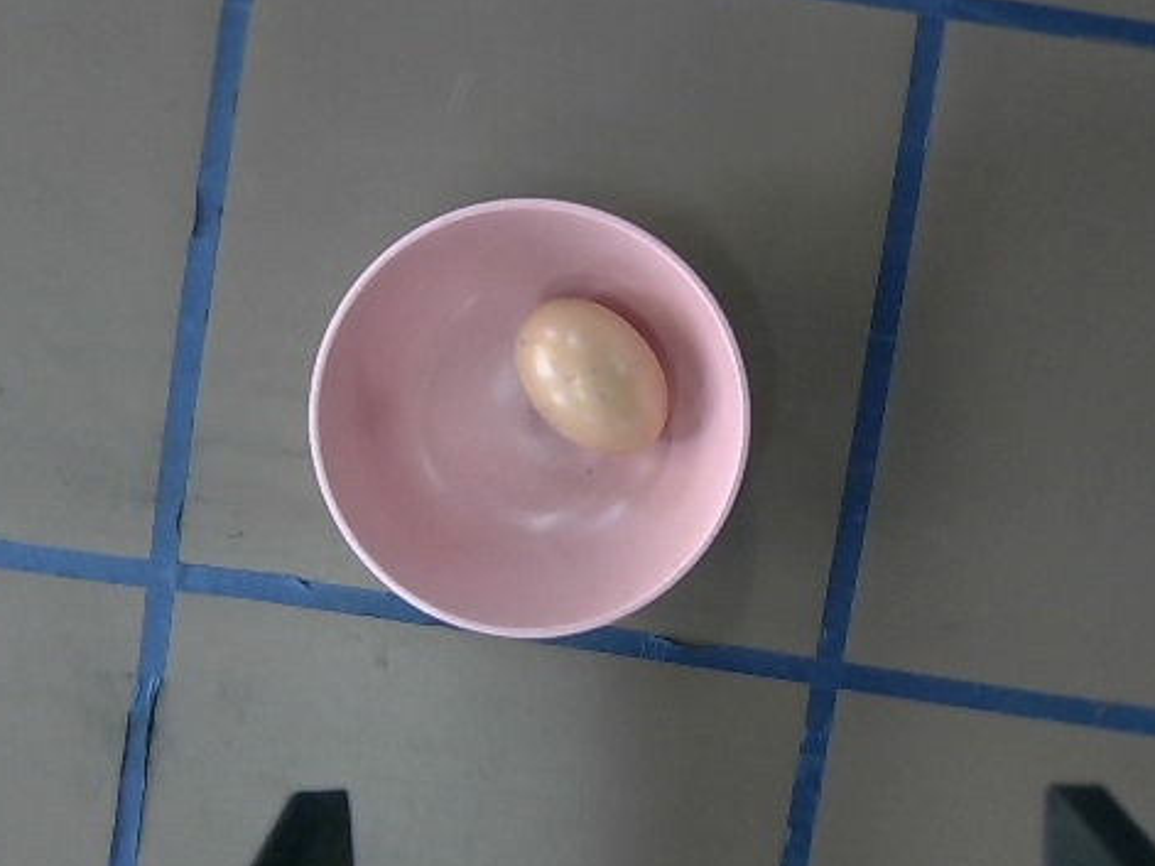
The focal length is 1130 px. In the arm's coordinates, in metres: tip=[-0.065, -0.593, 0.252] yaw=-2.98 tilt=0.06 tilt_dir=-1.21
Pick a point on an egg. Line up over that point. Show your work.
Egg: pixel (592, 381)
Where the gripper would land: (649, 561)
Error right in the picture ≈ -0.018 m
Error up in the picture ≈ 0.057 m
Picture right, in the arm's axes = (cos(yaw), sin(yaw)) = (cos(-2.98), sin(-2.98)) = (-0.987, -0.161)
Picture up, in the arm's axes = (-sin(yaw), cos(yaw)) = (0.161, -0.987)
Move = error right × picture right + error up × picture up = -0.018 × (-0.987, -0.161) + 0.057 × (0.161, -0.987) = (0.027, -0.053) m
New position = tip + move = (-0.065, -0.593) + (0.027, -0.053) = (-0.038, -0.646) m
Distance to move = √(0.027² + (-0.053)²) = 0.059 m
Already lined up (within 0.02 m)? 0.059 ≥ 0.02, so no
